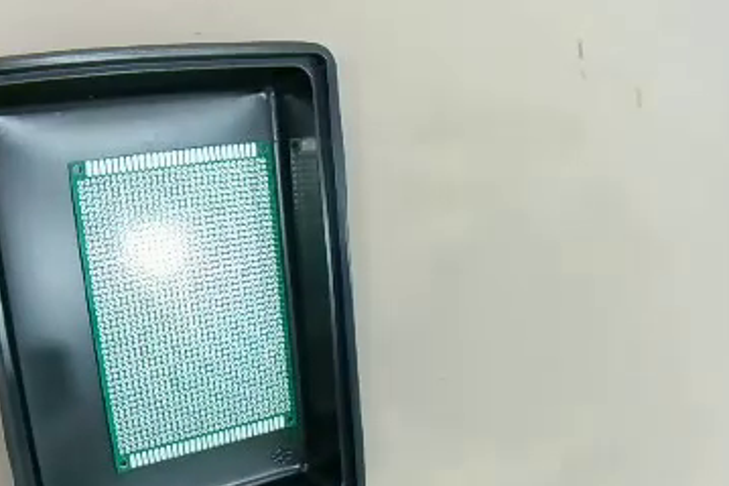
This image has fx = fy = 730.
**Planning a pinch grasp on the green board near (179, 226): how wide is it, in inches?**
About 3.1 inches.

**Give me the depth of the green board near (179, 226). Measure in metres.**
About 0.276 metres.

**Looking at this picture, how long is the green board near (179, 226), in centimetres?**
About 12.0 centimetres.

